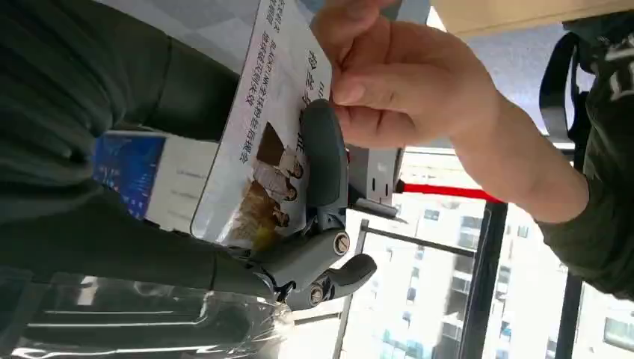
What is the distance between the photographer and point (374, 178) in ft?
3.836

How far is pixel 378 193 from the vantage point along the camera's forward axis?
46.75 inches

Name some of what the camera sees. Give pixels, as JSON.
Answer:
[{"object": "printed card", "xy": [262, 126]}]
